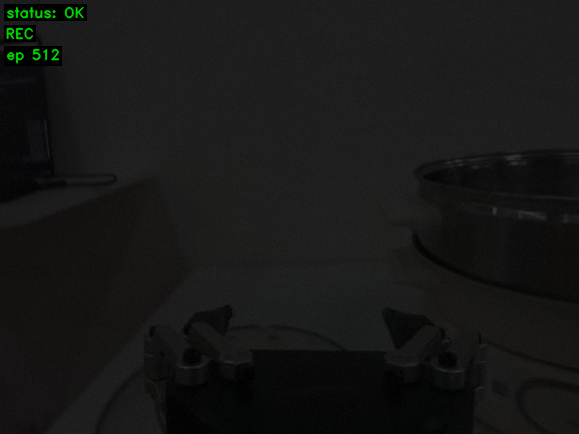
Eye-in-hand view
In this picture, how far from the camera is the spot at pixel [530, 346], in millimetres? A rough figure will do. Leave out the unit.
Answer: 280
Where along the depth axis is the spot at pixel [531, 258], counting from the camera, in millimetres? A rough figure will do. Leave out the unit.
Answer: 267
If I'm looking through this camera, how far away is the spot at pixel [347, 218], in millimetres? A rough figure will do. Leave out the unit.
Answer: 722
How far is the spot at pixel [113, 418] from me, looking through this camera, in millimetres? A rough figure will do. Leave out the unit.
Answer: 413
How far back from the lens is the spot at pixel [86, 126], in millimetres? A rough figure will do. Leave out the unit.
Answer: 745
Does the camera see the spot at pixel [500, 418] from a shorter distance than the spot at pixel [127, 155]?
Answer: yes
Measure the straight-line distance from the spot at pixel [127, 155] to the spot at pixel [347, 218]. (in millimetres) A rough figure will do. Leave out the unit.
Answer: 434
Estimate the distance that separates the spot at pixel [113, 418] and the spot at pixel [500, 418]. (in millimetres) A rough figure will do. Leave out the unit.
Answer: 379
